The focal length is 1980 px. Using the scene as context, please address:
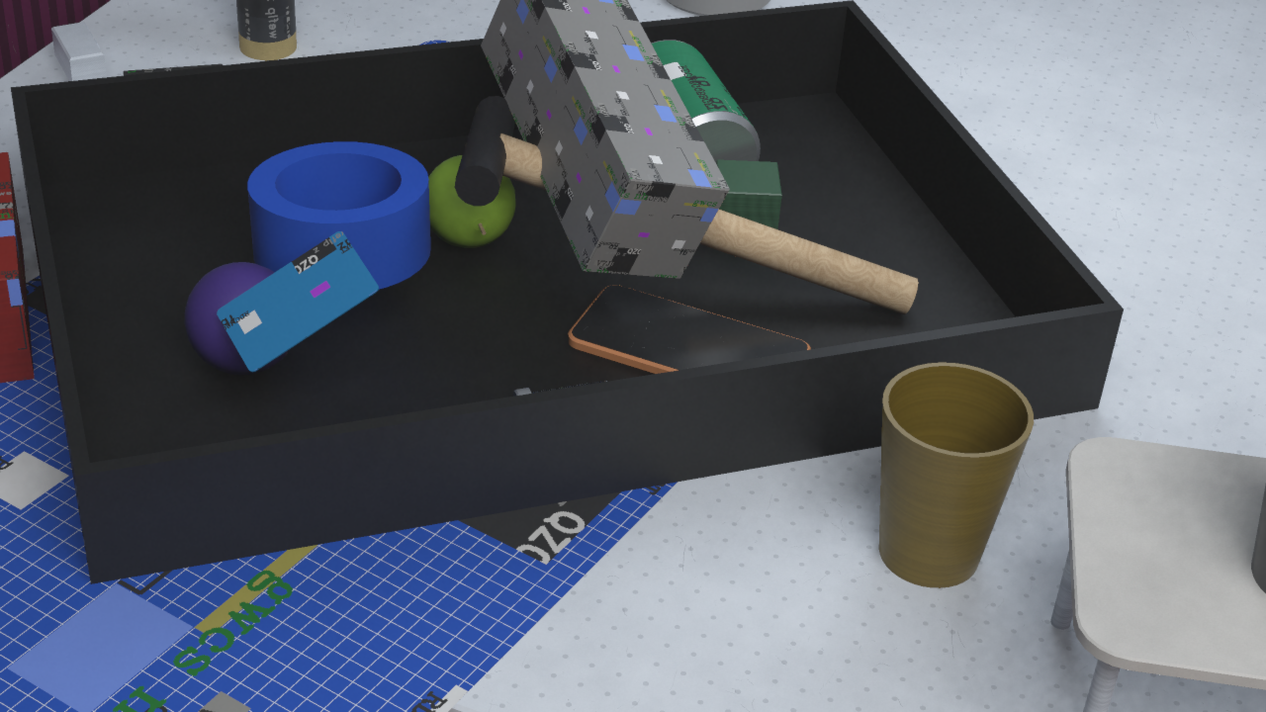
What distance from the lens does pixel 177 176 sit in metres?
1.350

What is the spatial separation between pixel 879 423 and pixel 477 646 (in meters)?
0.285

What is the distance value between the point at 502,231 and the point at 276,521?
0.308 m

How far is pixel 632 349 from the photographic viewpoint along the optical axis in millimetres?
1210

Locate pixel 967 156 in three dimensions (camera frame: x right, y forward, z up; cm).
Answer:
(22.1, 130.6, 13.2)

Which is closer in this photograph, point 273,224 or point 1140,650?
point 1140,650

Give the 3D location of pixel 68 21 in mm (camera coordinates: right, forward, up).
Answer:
(-500, 1755, 297)

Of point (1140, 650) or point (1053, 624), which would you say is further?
point (1053, 624)

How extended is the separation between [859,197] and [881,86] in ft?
0.303

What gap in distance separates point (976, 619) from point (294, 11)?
0.732 metres

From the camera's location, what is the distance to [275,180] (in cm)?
119.9

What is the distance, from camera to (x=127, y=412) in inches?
45.14

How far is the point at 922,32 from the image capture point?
5.216 feet

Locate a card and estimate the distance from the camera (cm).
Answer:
(297, 301), 112.4 cm

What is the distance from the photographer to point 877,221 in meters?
1.357

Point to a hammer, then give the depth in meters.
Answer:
[723, 233], 1.237 meters

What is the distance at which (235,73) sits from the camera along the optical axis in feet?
4.355

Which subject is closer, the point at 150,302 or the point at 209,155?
the point at 150,302

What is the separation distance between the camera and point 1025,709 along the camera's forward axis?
3.302ft
